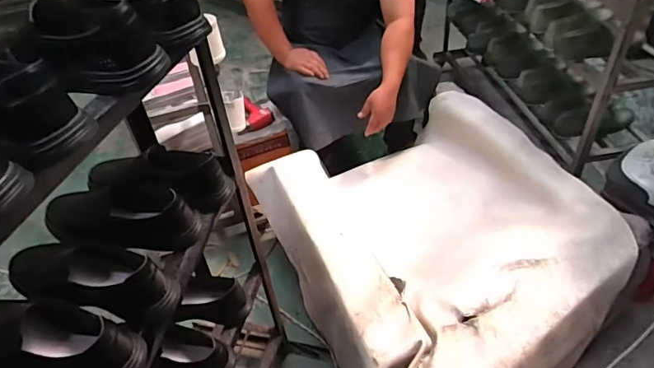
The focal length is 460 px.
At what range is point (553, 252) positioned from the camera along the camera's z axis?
1121mm

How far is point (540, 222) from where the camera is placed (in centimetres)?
120.9

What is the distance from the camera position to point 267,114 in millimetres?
1607

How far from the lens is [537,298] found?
3.403 feet

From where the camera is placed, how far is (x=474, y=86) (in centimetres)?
212.2

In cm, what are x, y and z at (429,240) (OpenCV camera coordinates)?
(28.0, 15.5, 126.5)

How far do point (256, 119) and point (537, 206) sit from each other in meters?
0.92

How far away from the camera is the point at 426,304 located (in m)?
1.06

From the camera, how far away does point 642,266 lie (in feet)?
4.08

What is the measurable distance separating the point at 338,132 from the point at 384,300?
2.361 feet

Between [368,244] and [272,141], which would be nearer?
[368,244]

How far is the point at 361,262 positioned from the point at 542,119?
83.8cm

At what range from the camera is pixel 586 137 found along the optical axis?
1333 millimetres

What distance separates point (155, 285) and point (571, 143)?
128.4 centimetres

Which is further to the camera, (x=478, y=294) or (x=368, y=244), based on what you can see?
(x=368, y=244)

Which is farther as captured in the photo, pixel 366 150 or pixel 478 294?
pixel 366 150

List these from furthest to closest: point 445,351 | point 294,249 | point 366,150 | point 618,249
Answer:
point 366,150, point 294,249, point 618,249, point 445,351

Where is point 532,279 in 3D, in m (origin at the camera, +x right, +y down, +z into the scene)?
(0.471, 0.219, 1.063)

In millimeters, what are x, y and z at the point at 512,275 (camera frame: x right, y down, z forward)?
(427, 210, 1065)

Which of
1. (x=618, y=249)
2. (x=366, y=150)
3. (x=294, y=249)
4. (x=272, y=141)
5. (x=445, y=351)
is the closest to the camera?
(x=445, y=351)

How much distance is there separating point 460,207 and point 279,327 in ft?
2.03

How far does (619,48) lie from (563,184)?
366 mm

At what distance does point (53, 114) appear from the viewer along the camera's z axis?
0.46m
